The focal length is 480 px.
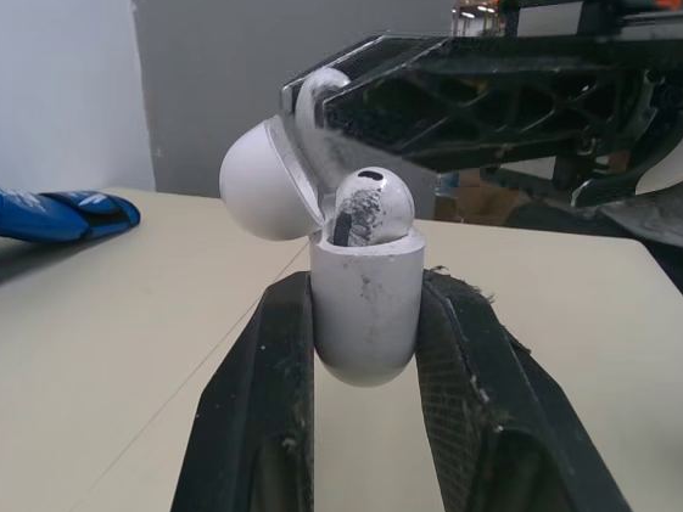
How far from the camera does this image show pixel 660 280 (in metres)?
0.49

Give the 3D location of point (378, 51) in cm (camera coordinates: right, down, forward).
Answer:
(0.6, -3.5, 8.3)

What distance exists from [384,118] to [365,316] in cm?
3.5

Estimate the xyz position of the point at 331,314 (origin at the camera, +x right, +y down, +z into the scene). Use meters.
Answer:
(-0.002, 0.010, 0.082)

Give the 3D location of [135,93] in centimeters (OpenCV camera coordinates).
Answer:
(-36.9, -29.2, 84.3)

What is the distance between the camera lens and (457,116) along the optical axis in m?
0.09

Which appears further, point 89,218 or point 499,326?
point 89,218

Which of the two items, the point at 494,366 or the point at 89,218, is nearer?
the point at 494,366

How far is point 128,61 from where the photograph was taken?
2.706ft

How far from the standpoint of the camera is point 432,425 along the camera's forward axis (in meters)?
0.08

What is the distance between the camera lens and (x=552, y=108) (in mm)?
102

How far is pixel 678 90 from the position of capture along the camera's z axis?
0.11 meters

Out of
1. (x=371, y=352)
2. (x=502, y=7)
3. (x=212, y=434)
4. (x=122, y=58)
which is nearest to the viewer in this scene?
(x=212, y=434)

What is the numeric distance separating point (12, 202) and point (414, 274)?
54.5cm

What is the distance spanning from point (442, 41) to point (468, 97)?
1.1 centimetres

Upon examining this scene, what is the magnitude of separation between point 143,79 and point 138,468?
2.494 feet

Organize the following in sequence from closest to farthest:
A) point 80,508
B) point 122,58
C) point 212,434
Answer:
point 212,434, point 80,508, point 122,58

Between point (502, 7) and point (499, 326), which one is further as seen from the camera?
point (502, 7)

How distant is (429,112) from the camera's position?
8.7cm

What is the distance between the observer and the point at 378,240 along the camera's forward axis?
0.08 metres

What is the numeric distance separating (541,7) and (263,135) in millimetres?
76

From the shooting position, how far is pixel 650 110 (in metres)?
0.11

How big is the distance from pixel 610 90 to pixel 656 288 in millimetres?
445
